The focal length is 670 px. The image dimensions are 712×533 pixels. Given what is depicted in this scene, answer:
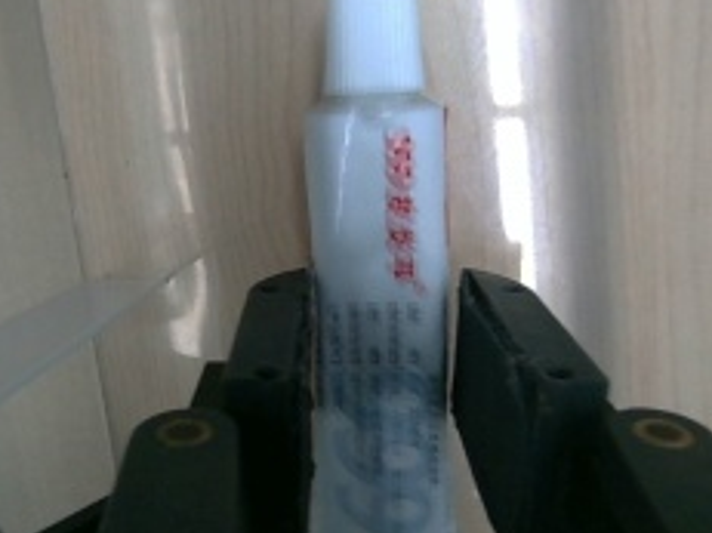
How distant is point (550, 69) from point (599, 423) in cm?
6.7

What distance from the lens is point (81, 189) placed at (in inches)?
4.71

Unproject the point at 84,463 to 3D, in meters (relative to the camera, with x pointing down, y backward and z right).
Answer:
(0.039, -0.129, -0.053)

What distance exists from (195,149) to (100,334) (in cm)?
3.9

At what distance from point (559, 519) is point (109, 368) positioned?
86mm

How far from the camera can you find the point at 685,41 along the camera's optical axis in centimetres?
11.6

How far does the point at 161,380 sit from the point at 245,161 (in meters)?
0.044

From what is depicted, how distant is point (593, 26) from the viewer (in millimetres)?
116

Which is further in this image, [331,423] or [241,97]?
[241,97]

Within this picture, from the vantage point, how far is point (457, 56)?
0.382ft

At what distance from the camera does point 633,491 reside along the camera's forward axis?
0.063 m

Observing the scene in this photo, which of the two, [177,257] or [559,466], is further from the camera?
[177,257]

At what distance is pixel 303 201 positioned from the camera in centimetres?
12.0

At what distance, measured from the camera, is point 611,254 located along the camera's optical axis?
4.82 inches

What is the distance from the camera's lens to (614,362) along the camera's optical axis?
0.126 m

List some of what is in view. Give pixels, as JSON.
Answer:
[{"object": "white tube", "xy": [377, 254]}]

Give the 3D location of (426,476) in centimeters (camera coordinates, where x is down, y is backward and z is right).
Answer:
(2.9, -9.2, 1.0)

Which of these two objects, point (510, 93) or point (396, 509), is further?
point (510, 93)
